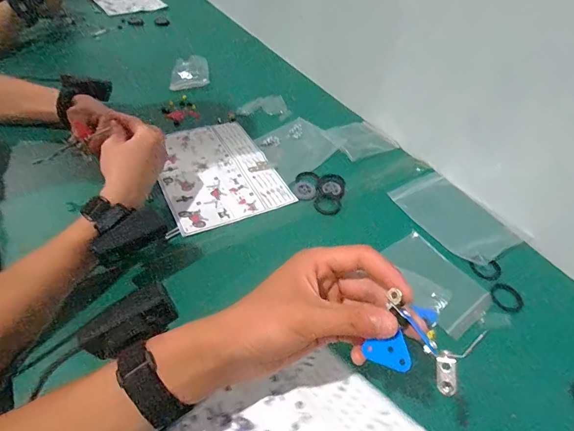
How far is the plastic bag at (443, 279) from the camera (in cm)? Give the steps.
Edge pixels: (392, 243), (477, 321)
Real span ≈ 13.9 cm
Span in the image = √((477 - 392)² + (321 - 243)²) = 115 px
Focal length ≈ 370 px
Depth = focal length · real span / span in the image = 370 · 13.9 / 115 = 44.7 cm
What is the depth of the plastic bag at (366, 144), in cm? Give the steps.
Edge pixels: (324, 131), (399, 147)
Real span ≈ 13.4 cm
Span in the image = √((399 - 324)² + (147 - 131)²) = 77 px
Depth = focal length · real span / span in the image = 370 · 13.4 / 77 = 64.4 cm
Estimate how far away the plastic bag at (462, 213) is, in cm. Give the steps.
Edge pixels: (408, 182), (498, 255)
Real span ≈ 16.7 cm
Span in the image = √((498 - 408)² + (255 - 182)²) = 116 px
Depth = focal length · real span / span in the image = 370 · 16.7 / 116 = 53.3 cm
